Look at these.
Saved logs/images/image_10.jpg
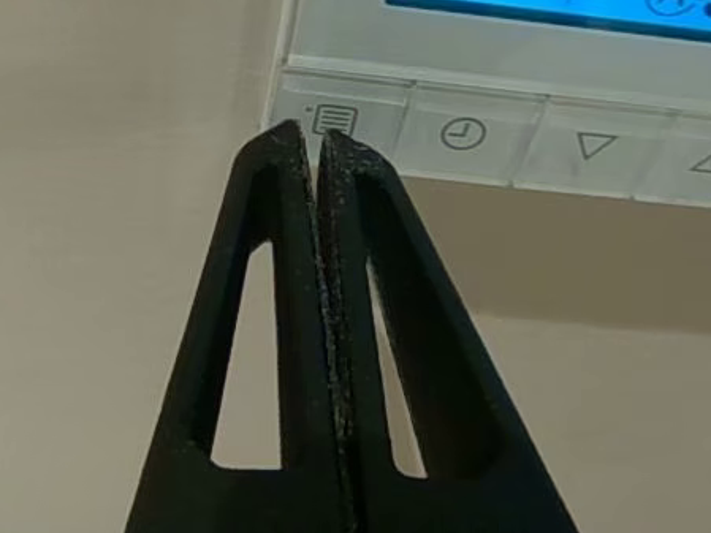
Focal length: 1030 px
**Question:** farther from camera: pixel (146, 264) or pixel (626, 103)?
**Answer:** My answer is pixel (146, 264).

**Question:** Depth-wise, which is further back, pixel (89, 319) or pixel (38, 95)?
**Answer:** Pixel (89, 319) is the more distant one.

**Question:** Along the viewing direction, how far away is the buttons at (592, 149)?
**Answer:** About 0.129 m from the camera.

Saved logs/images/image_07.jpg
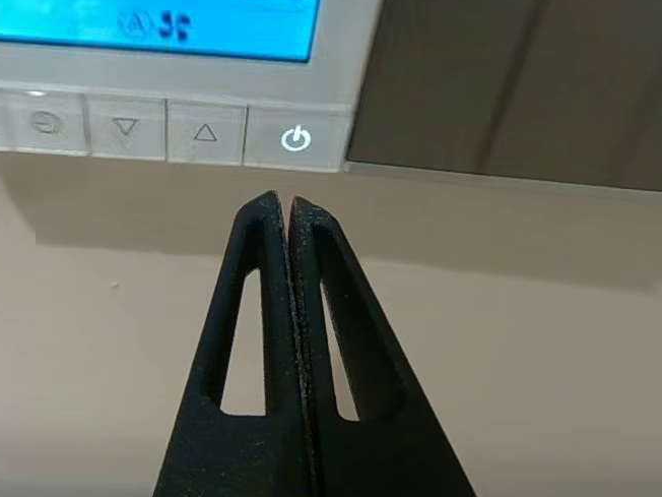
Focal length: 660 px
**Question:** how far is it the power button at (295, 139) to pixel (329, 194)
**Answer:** The distance is about 0.034 m.

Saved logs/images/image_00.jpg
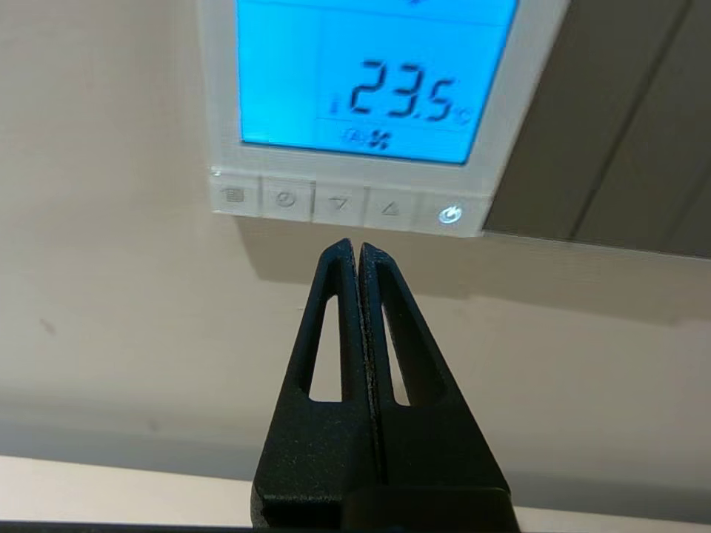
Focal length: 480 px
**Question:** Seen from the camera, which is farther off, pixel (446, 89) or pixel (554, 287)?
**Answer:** Looks like pixel (554, 287).

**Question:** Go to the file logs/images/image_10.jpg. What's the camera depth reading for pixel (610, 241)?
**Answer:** Roughly 0.166 m from the viewpoint.

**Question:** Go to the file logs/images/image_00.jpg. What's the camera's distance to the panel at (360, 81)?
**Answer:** Approximately 0.123 m.

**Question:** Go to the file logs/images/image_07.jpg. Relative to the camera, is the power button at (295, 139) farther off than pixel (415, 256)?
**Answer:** No.

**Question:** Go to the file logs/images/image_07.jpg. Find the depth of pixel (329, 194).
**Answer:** Approximately 0.165 m.

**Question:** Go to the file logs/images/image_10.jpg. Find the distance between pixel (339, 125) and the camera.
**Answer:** Close to 0.123 m.

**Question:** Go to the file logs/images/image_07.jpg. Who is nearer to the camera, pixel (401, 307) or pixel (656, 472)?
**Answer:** pixel (401, 307)

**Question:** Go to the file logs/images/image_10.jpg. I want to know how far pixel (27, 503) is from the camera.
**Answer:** The camera is 0.217 m from pixel (27, 503).

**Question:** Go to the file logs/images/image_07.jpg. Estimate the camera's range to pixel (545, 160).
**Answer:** 0.144 m or so.

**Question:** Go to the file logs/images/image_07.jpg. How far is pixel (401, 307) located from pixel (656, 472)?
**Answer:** They're about 0.148 m apart.

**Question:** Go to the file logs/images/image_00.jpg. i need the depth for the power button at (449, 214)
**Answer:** About 0.148 m from the camera.

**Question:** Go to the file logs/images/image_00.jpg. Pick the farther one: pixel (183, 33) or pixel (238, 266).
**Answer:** My answer is pixel (238, 266).

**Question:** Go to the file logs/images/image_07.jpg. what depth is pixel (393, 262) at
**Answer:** I'd estimate 0.184 m.

